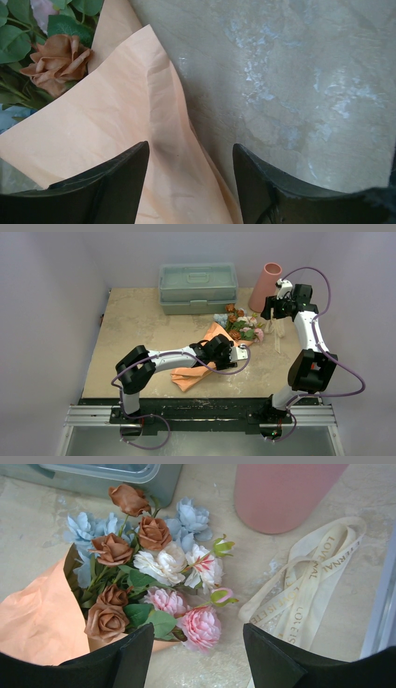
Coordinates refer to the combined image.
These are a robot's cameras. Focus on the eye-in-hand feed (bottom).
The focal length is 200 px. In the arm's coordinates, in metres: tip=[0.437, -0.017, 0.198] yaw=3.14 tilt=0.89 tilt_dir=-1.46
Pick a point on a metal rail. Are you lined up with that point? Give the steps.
Metal rail: pixel (383, 603)
Where the gripper would land if it went straight down: (211, 619)
Error right in the image ≈ 0.258 m
Error up in the image ≈ 0.018 m
Image right, in the arm's axes = (cos(yaw), sin(yaw)) = (cos(3.14), sin(3.14)) = (-1.000, 0.002)
Image up, in the arm's axes = (-sin(yaw), cos(yaw)) = (-0.002, -1.000)
Move = error right * image right + error up * image up = 0.258 * (-1.000, 0.002) + 0.018 * (-0.002, -1.000) = (-0.258, -0.017) m
Goal = tip + move = (0.437, -0.017) + (-0.258, -0.017) = (0.179, -0.034) m
Length of the move = sqrt((-0.258)^2 + (-0.017)^2) = 0.259 m
Lined up (within 0.02 m)? 0.259 >= 0.02, so no
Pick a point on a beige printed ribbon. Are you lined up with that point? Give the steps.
Beige printed ribbon: pixel (304, 590)
Where the gripper would land if it went straight down: (211, 619)
Error right in the image ≈ 0.140 m
Error up in the image ≈ 0.041 m
Image right, in the arm's axes = (cos(yaw), sin(yaw)) = (cos(3.14), sin(3.14)) = (-1.000, 0.002)
Image up, in the arm's axes = (-sin(yaw), cos(yaw)) = (-0.002, -1.000)
Move = error right * image right + error up * image up = 0.140 * (-1.000, 0.002) + 0.041 * (-0.002, -1.000) = (-0.140, -0.041) m
Goal = tip + move = (0.437, -0.017) + (-0.140, -0.041) = (0.297, -0.058) m
Length of the move = sqrt((-0.140)^2 + (-0.041)^2) = 0.146 m
Lined up (within 0.02 m)? 0.146 >= 0.02, so no
